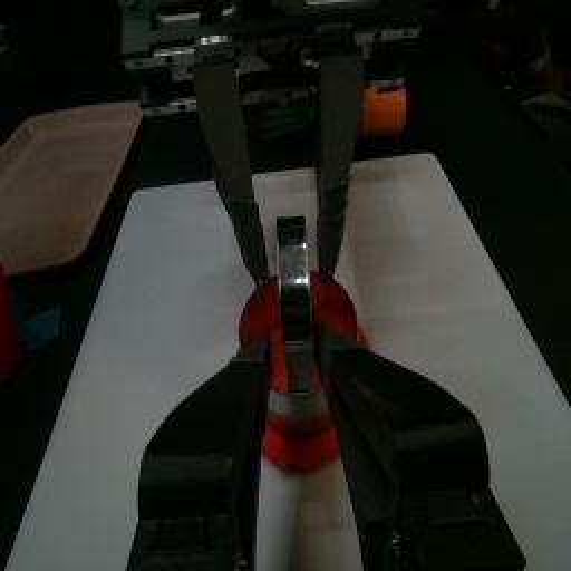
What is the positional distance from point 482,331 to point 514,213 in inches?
3.93

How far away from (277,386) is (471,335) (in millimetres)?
123

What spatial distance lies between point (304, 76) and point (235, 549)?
156 millimetres

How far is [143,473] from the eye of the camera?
0.229 feet

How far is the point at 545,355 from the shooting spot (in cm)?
18.9

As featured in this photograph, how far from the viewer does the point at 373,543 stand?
0.10 meters

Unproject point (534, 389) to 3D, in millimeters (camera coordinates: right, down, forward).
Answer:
(129, 40, 179)

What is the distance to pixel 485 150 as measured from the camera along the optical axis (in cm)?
30.8

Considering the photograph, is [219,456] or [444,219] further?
[444,219]

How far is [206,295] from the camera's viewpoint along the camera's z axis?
9.21 inches

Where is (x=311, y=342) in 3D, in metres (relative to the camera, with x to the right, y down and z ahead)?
(0.009, 0.015, 0.128)

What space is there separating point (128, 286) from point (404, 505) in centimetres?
22.2

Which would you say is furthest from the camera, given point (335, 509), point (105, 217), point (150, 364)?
point (105, 217)

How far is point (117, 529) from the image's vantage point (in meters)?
0.16

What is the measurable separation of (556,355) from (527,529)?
0.263ft

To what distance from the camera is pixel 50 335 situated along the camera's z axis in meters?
0.23

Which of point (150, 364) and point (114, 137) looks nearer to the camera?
point (150, 364)

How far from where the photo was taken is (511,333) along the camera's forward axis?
19.9 cm

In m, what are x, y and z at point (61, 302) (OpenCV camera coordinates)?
(-0.158, 0.008, 0.242)

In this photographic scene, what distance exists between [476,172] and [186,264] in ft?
0.79

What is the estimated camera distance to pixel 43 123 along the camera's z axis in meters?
0.39

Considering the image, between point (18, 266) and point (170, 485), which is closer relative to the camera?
point (170, 485)

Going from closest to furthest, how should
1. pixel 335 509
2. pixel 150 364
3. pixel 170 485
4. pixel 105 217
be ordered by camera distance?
pixel 170 485, pixel 335 509, pixel 150 364, pixel 105 217
